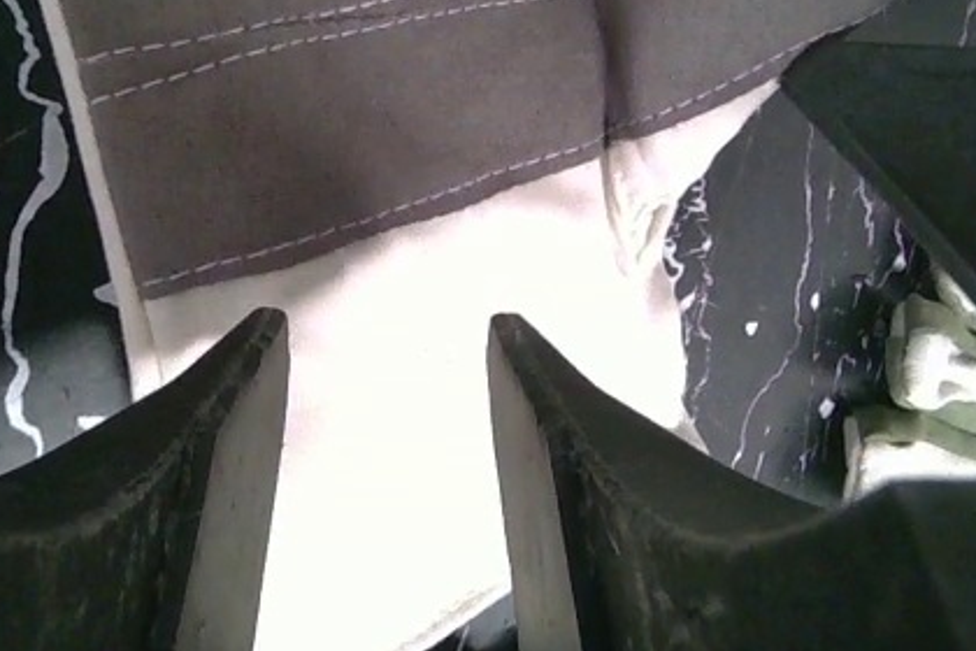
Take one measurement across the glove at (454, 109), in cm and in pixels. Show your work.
Actual size ≈ 14.3 cm
Opposite edges: (93, 199), (882, 3)
Apparent size = sqrt((882 - 93)^2 + (199 - 3)^2) = 813 px
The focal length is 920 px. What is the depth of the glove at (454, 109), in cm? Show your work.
Distance from the camera = focal length * actual size / apparent size = 920 * 14.3 / 813 = 16.2 cm
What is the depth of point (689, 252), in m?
0.224
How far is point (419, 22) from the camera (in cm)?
16.4
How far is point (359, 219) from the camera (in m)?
0.165
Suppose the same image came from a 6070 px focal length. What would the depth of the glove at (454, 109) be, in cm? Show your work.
Distance from the camera = focal length * actual size / apparent size = 6070 * 14.3 / 813 = 106.8 cm
